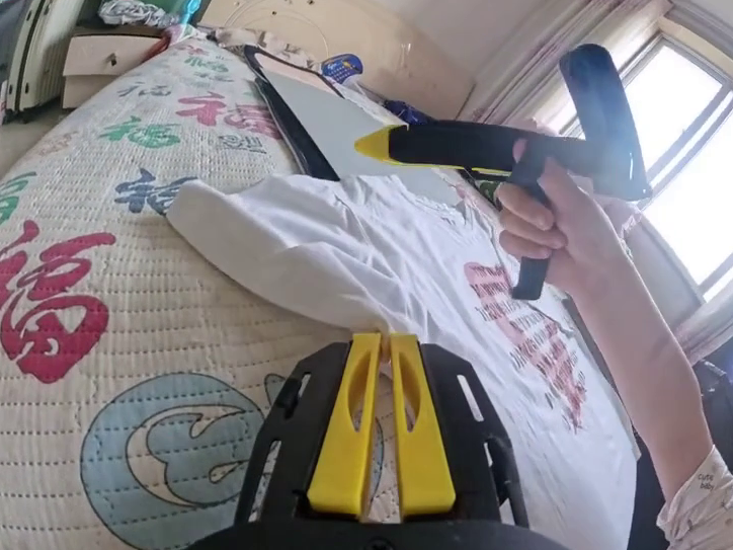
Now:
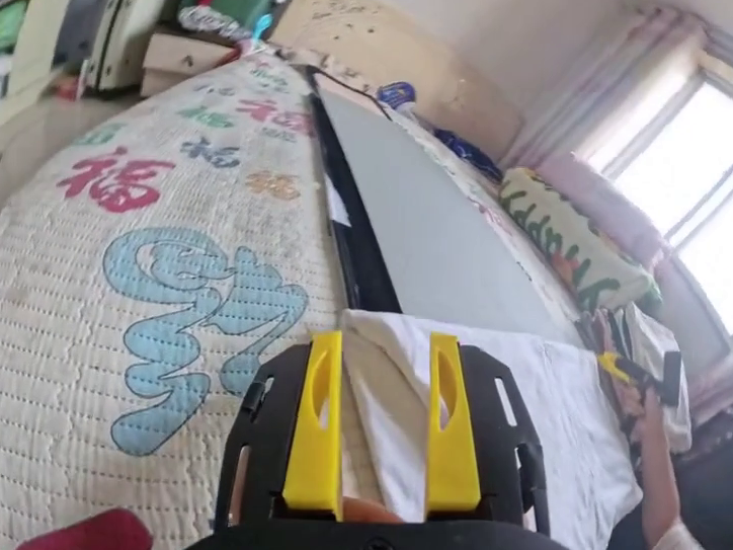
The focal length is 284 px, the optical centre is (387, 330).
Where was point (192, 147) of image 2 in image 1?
[132, 190]
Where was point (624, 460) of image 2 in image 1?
[632, 442]
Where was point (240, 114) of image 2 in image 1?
[184, 121]
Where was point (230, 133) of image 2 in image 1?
[178, 152]
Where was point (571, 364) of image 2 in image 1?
[582, 364]
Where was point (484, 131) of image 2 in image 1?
[435, 98]
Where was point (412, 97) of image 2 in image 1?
[358, 69]
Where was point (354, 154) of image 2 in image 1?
[335, 156]
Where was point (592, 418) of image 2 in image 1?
[607, 415]
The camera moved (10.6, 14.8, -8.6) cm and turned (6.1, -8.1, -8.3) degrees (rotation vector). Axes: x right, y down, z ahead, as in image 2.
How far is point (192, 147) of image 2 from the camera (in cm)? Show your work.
Match in image 1: (132, 190)
Lens distortion: too large to triangulate
Estimated depth ≈ 36.9 cm
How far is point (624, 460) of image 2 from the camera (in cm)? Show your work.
Match in image 1: (632, 442)
Lens distortion: too large to triangulate
Estimated depth ≈ 54.3 cm
